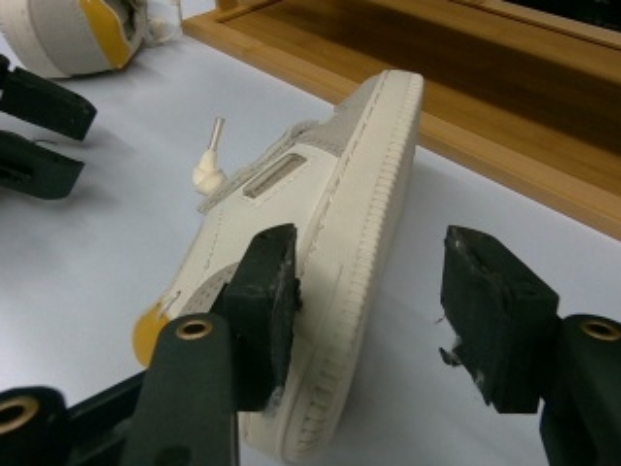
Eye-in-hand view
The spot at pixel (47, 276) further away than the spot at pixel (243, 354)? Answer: yes
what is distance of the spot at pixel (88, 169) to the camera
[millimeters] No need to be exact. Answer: 240
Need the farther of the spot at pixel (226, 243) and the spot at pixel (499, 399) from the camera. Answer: spot at pixel (226, 243)
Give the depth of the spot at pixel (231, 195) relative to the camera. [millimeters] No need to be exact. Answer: 143
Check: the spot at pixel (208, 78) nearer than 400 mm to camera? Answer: yes
